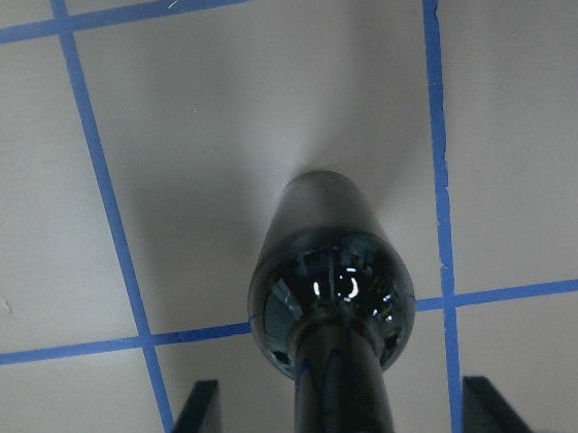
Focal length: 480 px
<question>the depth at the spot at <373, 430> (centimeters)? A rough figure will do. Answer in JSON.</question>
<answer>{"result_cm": 12}</answer>
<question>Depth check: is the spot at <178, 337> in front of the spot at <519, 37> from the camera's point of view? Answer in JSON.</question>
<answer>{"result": false}</answer>
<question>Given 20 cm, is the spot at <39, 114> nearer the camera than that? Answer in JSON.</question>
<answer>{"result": false}</answer>
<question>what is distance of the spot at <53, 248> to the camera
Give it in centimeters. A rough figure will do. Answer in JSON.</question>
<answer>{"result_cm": 37}</answer>
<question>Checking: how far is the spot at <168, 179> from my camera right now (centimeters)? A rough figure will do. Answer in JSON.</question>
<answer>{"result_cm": 35}</answer>
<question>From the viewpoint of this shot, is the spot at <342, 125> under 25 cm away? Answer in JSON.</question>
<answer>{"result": false}</answer>
